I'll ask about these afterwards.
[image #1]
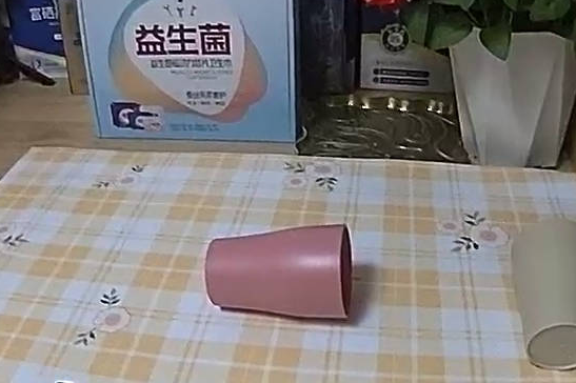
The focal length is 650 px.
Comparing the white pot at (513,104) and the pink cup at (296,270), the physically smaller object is the pink cup.
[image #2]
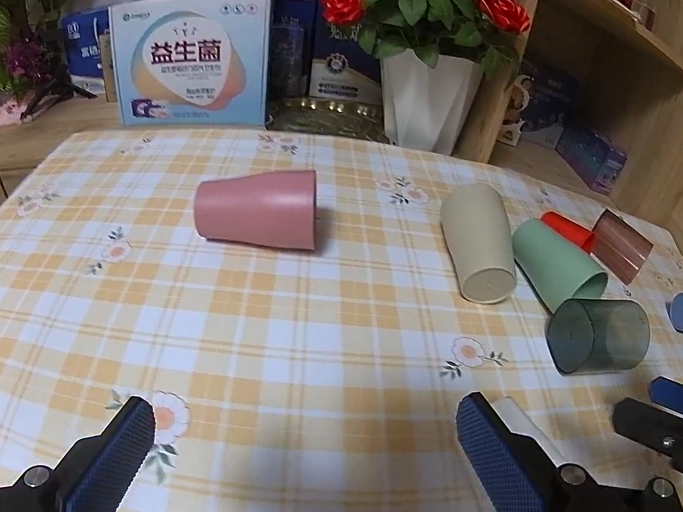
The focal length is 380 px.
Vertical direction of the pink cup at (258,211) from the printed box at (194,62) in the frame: down
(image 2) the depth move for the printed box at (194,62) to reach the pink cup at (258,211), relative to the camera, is closer
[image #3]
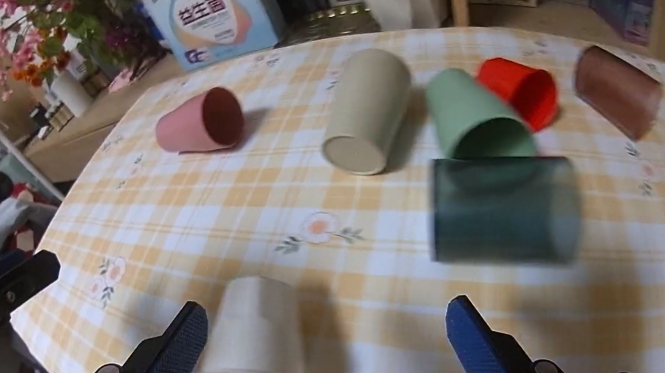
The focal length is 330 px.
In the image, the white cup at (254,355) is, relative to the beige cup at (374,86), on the left.
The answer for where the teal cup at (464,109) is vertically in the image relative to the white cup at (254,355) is up.
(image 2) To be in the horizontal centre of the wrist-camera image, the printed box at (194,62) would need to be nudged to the right.
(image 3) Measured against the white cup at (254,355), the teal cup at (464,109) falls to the right in the image.
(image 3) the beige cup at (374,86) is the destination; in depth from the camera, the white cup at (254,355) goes farther
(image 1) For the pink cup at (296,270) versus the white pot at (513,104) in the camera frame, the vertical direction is down.
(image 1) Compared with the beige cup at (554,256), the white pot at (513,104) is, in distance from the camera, farther.
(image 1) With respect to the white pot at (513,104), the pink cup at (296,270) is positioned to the left in the frame.
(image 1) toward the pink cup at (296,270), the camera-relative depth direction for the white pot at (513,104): closer
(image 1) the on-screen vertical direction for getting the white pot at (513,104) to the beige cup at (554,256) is down
